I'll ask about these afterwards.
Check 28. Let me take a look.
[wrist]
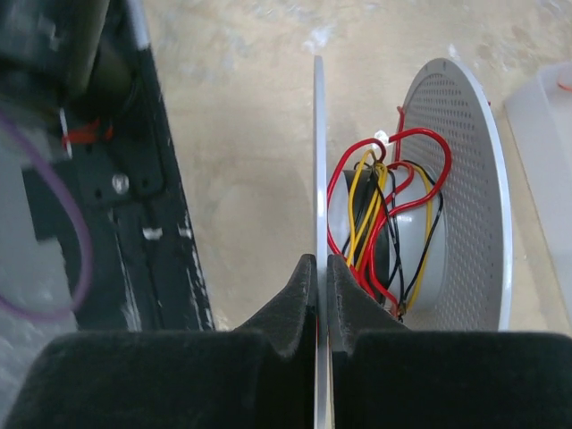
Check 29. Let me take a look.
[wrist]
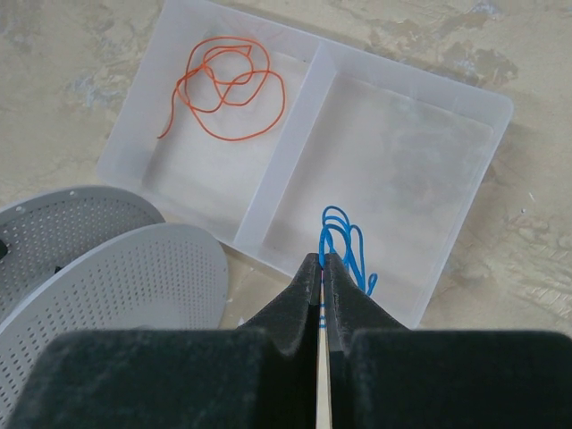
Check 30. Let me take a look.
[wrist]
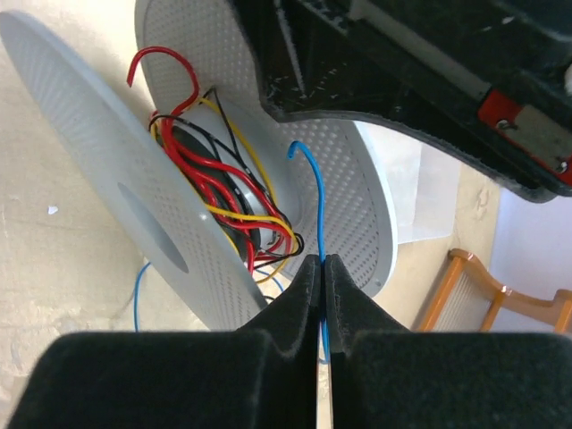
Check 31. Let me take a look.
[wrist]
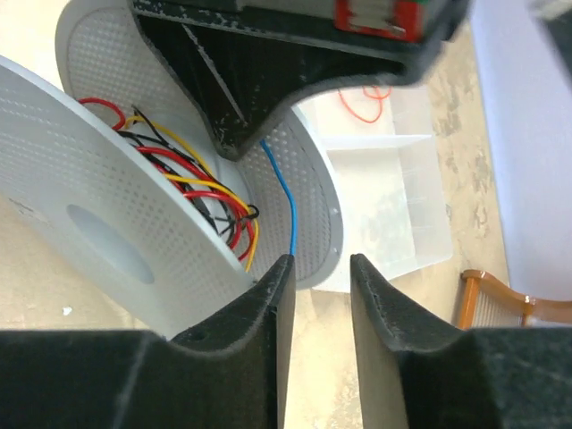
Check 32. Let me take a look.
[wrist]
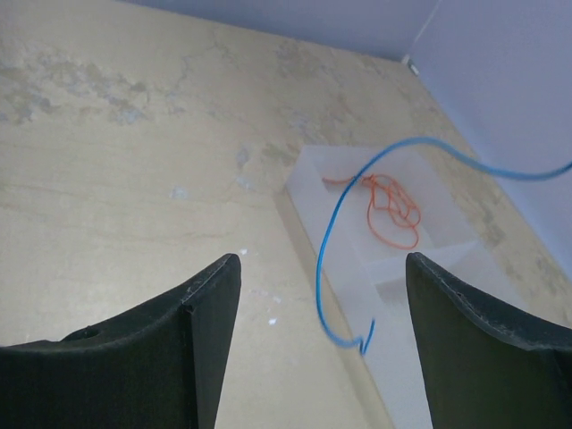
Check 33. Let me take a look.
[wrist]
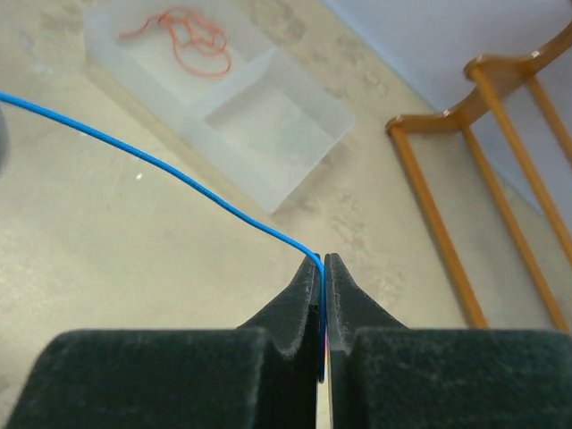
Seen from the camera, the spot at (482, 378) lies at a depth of 0.030 m.
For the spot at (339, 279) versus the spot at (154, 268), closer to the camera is the spot at (339, 279).
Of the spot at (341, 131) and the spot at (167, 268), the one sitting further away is the spot at (341, 131).
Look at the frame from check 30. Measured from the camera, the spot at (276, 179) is 0.185 m away.
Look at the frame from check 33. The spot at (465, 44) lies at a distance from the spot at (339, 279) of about 0.651 m.
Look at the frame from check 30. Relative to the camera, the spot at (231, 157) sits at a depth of 0.176 m.
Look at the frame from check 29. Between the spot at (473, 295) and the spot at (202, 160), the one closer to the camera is the spot at (473, 295).
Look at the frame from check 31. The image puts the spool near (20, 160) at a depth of 0.173 m.
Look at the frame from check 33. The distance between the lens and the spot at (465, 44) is 0.615 m.
